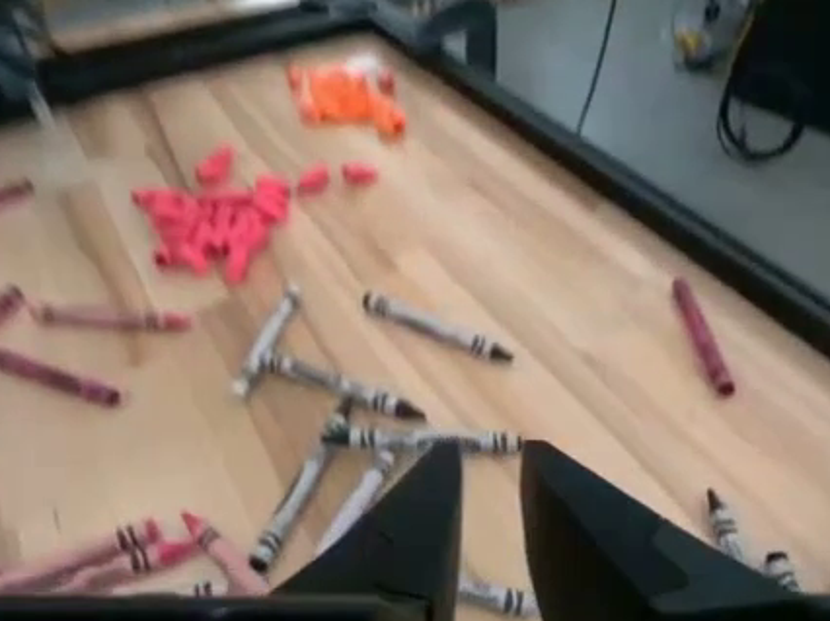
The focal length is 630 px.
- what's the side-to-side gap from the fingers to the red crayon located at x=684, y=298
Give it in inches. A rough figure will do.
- 5 in right
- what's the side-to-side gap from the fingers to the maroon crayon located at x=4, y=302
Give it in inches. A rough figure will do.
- 10 in left
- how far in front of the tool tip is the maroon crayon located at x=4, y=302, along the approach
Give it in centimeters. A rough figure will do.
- 25 cm
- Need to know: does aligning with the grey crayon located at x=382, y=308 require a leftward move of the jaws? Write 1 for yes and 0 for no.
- 1
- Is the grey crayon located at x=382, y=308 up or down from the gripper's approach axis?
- down
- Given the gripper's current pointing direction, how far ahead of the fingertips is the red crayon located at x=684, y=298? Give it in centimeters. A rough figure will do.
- 25 cm
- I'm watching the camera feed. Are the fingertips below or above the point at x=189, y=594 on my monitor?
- above
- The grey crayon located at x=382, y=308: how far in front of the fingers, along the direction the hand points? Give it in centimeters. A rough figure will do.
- 24 cm
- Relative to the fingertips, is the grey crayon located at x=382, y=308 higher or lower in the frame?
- higher
